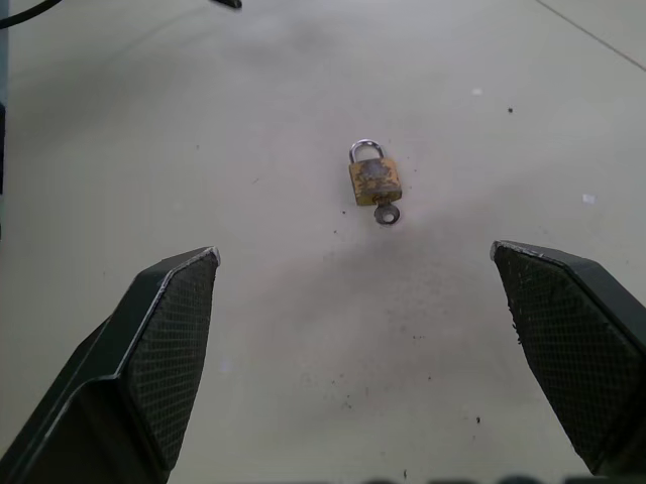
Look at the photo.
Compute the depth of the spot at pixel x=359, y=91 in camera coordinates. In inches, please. 10.3 inches
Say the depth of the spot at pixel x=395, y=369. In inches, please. 6.4 inches
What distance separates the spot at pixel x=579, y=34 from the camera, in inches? 10.7 inches
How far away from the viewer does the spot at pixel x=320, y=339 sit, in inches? 6.8 inches
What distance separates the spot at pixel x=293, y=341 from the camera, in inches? 6.8 inches
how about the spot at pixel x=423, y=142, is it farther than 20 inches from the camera nope
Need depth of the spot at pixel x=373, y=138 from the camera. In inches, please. 9.3 inches
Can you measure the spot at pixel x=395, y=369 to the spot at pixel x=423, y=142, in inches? 5.2 inches
